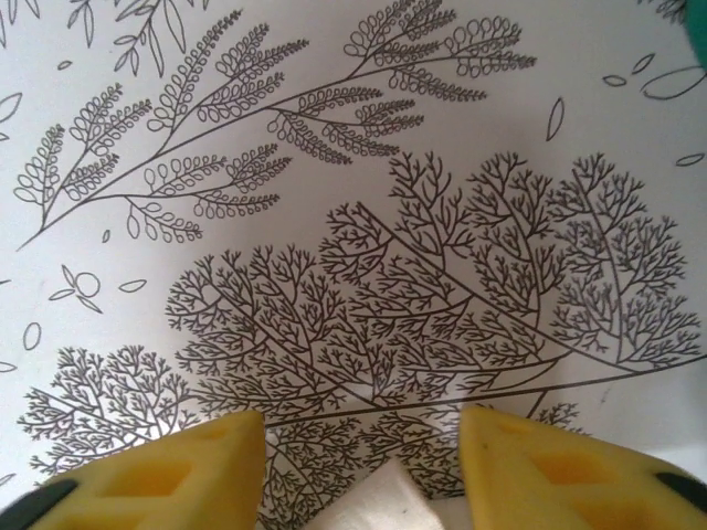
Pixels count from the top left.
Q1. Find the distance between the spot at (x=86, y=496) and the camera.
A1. 59 mm from the camera.

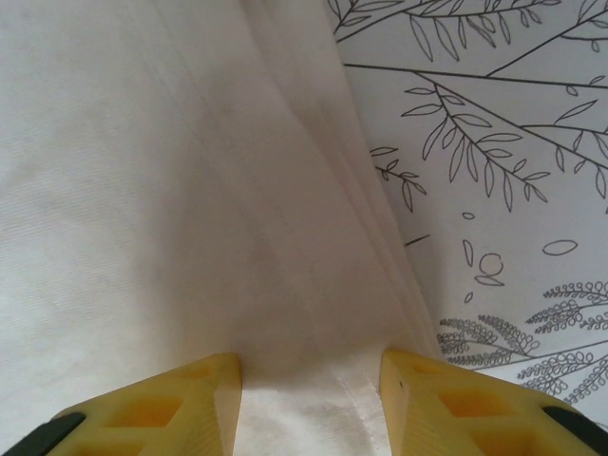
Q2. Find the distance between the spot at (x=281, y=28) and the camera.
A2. 78 mm from the camera.

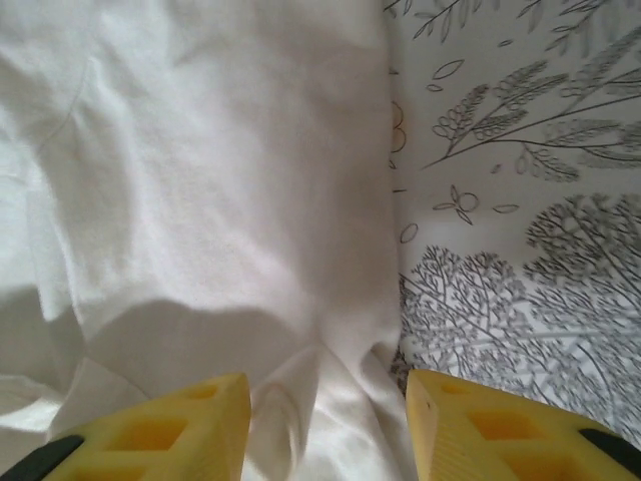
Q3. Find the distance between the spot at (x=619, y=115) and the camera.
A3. 103 mm from the camera.

